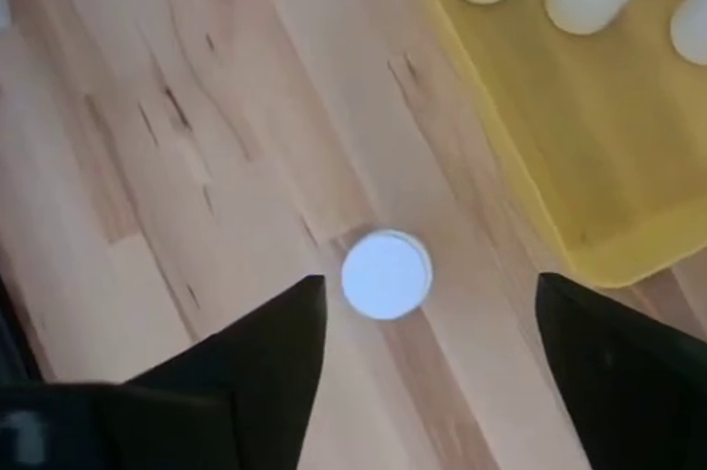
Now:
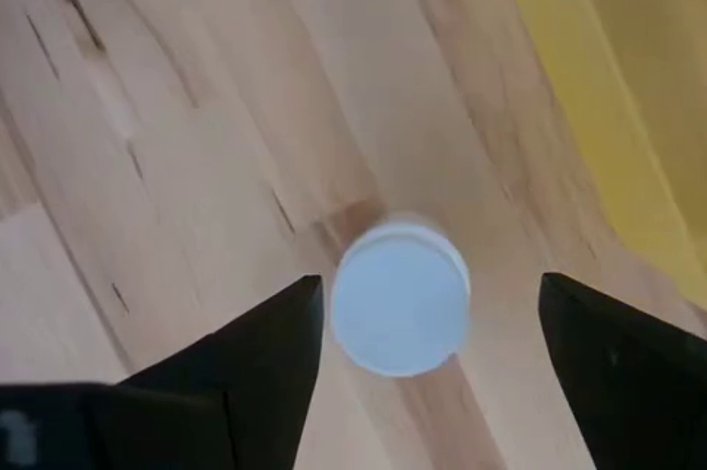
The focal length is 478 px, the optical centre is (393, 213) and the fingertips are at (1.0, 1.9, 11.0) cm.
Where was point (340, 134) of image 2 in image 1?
[349, 178]
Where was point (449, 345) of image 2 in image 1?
[415, 301]
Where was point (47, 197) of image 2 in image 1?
[146, 228]
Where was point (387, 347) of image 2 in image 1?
[374, 298]
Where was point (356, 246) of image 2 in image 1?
[356, 246]
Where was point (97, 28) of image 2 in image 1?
[185, 111]
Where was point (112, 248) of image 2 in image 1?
[190, 262]
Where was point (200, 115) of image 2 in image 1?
[253, 167]
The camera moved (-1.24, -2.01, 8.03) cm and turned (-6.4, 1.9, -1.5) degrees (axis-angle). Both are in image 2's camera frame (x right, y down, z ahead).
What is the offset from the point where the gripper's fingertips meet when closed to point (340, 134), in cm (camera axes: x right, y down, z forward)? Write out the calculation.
Match in image 1: (349, 178)
Lens distortion: small
Without the rotation = (349, 178) rotated by (6.4, -1.9, 1.5) degrees = (334, 122)
Disparity in y = 122 - 134 = -12 px
Pixels from centre = 122 - 213 = -91 px
Depth = (focal length * move down - pixels from centre * move ahead) / disparity = (478 * (-2.01) - (-91) * 8.03) / (-12) = (-960.78 - (-730.73)) / (-12) = -230.05 / (-12) = 19.2 cm
Right of the camera = (x - centre x) * depth / focal length = (340 - 393) * 19.2 / 478 = -2.1 cm
Down from the camera = (y - centre y) * depth / focal length = (134 - 213) * 19.2 / 478 = -3.2 cm
From the fingertips = (right, down, depth) - fingertips = (-2.1, -3.2, 19.2) - (1.0, 1.9, 11.0) = (-3.1, -5.1, 8.2) cm
Between the fingers? no
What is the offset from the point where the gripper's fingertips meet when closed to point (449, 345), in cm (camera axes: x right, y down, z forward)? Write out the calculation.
Match in image 1: (415, 301)
Lens distortion: small
Without the rotation = (415, 301) rotated by (6.4, -1.9, 1.5) degrees = (397, 247)
Disparity in y = 247 - 345 = -98 px
Pixels from centre = 247 - 213 = 34 px
Depth = (focal length * move down - pixels from centre * move ahead) / disparity = (478 * (-2.01) - 34 * 8.03) / (-98) = (-960.78 - 273.02) / (-98) = -1233.8 / (-98) = 12.6 cm
Right of the camera = (x - centre x) * depth / focal length = (449 - 393) * 12.6 / 478 = 1.5 cm
Down from the camera = (y - centre y) * depth / focal length = (345 - 213) * 12.6 / 478 = 3.5 cm
From the fingertips = (right, down, depth) - fingertips = (1.5, 3.5, 12.6) - (1.0, 1.9, 11.0) = (0.5, 1.6, 1.6) cm
Between the fingers? no
